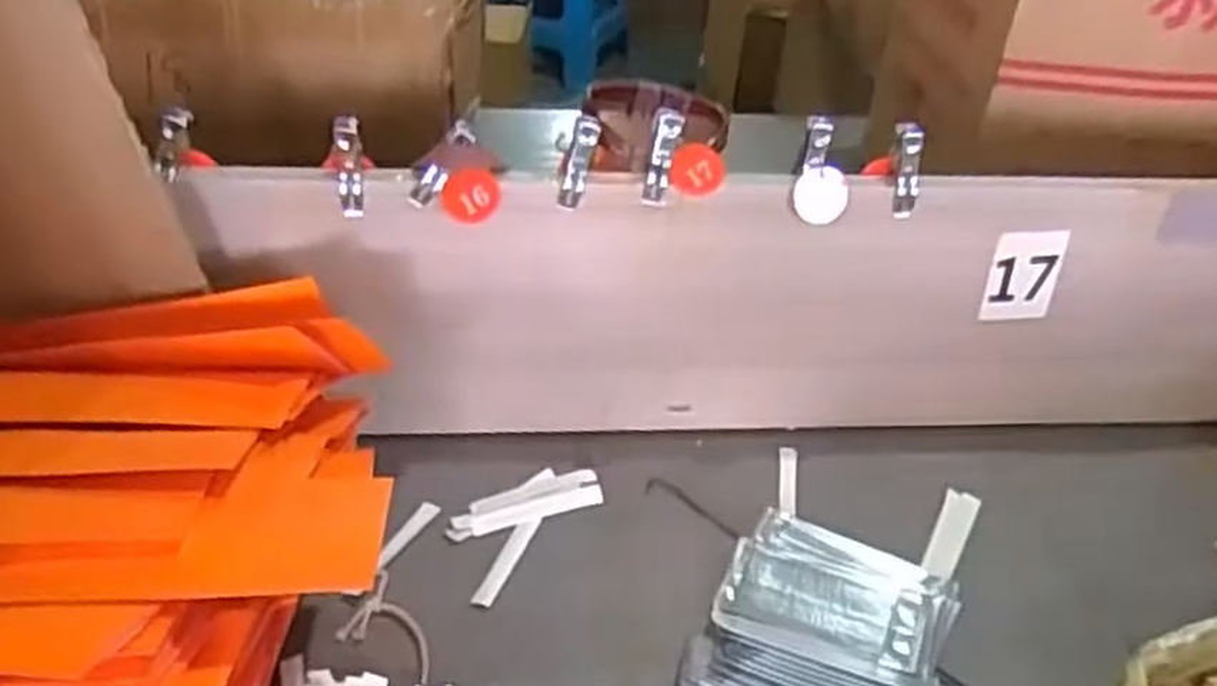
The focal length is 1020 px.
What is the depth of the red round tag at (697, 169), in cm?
64.6
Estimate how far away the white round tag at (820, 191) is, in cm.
65.1
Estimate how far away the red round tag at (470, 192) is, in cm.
62.7
